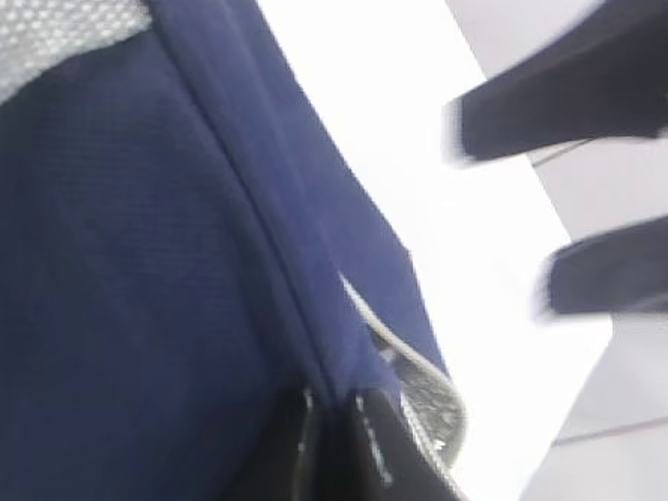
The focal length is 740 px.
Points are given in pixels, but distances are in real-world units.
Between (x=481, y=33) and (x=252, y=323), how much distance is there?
0.79 m

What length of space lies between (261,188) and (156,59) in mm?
22

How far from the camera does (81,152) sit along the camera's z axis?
3.93 inches

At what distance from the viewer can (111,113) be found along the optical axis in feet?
0.32

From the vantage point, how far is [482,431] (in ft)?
1.89

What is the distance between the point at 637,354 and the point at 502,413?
404 millimetres

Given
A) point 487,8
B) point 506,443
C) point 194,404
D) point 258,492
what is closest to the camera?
point 258,492

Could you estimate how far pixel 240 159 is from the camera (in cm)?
9.9

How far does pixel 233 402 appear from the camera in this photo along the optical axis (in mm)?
111

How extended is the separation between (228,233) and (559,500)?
3.463ft

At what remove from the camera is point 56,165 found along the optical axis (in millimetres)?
100

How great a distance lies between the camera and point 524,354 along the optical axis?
0.67 meters

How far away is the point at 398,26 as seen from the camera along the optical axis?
0.73 metres

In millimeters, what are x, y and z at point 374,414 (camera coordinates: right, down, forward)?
(6, 23, 104)

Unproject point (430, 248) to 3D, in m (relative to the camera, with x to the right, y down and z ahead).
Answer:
(0.081, -0.002, 0.622)

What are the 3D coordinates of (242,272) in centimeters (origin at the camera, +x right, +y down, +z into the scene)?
(-1.3, 0.3, 10.4)

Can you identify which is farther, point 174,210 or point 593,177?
point 593,177

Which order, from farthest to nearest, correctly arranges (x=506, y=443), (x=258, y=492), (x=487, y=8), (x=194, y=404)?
(x=487, y=8)
(x=506, y=443)
(x=194, y=404)
(x=258, y=492)

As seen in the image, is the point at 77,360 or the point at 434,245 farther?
the point at 434,245

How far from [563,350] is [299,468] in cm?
68.6

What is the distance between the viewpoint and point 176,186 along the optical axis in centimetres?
10.2

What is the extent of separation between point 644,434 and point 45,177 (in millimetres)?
989
